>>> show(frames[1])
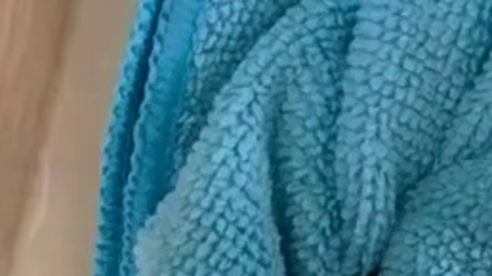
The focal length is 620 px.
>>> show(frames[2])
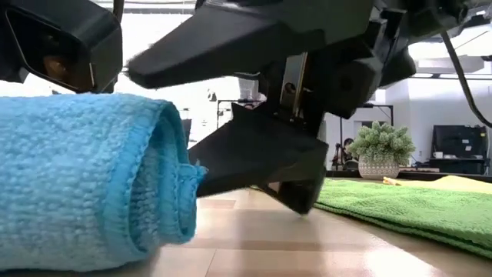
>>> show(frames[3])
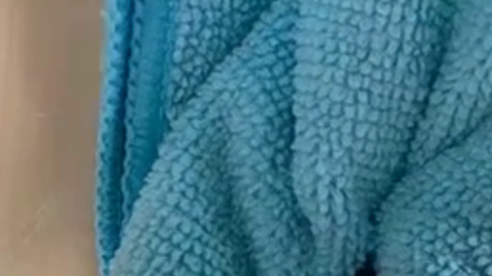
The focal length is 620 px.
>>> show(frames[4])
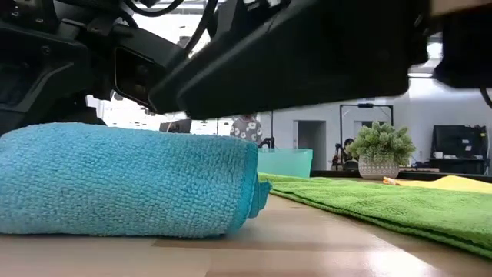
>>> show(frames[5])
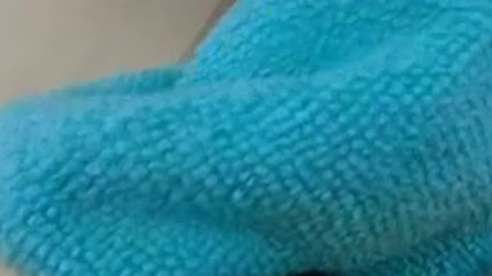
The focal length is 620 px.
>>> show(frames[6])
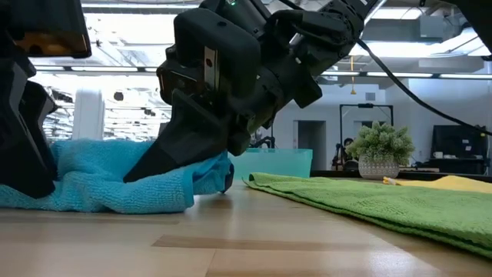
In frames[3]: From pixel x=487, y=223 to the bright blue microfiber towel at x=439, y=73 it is 0.9 inches.
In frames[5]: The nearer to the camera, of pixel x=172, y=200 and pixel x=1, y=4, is pixel x=172, y=200.
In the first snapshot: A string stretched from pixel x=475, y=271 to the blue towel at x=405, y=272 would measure 0.4 inches.
